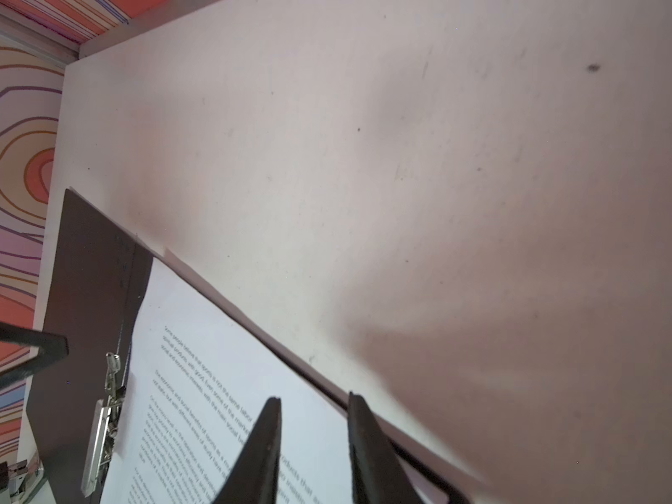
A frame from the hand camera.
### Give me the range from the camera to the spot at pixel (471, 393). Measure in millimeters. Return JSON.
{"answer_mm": 92}

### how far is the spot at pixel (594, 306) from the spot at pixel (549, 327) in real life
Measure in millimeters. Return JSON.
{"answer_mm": 11}

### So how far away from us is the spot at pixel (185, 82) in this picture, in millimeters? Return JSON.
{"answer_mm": 194}

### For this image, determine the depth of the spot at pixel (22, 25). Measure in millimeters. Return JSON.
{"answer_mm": 359}

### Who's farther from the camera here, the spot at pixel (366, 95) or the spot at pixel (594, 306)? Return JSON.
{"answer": "spot at pixel (366, 95)"}

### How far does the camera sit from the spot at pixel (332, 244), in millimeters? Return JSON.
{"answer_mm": 121}

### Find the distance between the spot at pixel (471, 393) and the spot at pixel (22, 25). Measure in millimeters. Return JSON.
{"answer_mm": 652}

